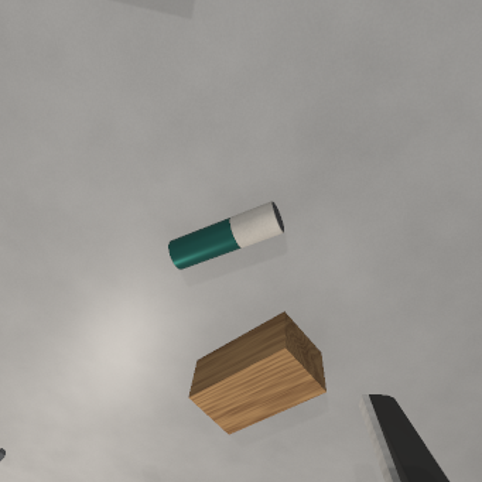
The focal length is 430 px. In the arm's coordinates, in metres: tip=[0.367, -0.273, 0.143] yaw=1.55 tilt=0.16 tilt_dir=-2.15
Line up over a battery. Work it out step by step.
Battery: pixel (226, 236)
Going straight down, the gripper lands at: (207, 248)
Gap right in the picture ≈ 0.008 m
Gap up in the picture ≈ 0.006 m
Picture right, in the arm's axes = (cos(yaw), sin(yaw)) = (cos(1.55), sin(1.55)) = (0.021, 1.000)
Picture up, in the arm's axes = (-sin(yaw), cos(yaw)) = (-1.000, 0.021)
Move = gap right × picture right + gap up × picture up = 0.008 × (0.021, 1.000) + 0.006 × (-1.000, 0.021) = (-0.006, 0.008) m
New position = tip + move = (0.367, -0.273) + (-0.006, 0.008) = (0.361, -0.265) m
Length of the move = √((-0.006)² + 0.008²) = 0.010 m
Lined up already (within 0.02 m)? 0.010 < 0.02, so yes
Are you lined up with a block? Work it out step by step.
Block: pixel (257, 375)
Going straight down, the gripper lands at: (207, 248)
Gap right in the picture ≈ 0.026 m
Gap up in the picture ≈ -0.057 m
Picture right, in the arm's axes = (cos(yaw), sin(yaw)) = (cos(1.55), sin(1.55)) = (0.021, 1.000)
Picture up, in the arm's axes = (-sin(yaw), cos(yaw)) = (-1.000, 0.021)
Move = gap right × picture right + gap up × picture up = 0.026 × (0.021, 1.000) + (-0.057) × (-1.000, 0.021) = (0.058, 0.025) m
New position = tip + move = (0.367, -0.273) + (0.058, 0.025) = (0.425, -0.248) m
Length of the move = √(0.058² + 0.025²) = 0.063 m
Lined up (within 0.02 m)? 0.063 ≥ 0.02, so no
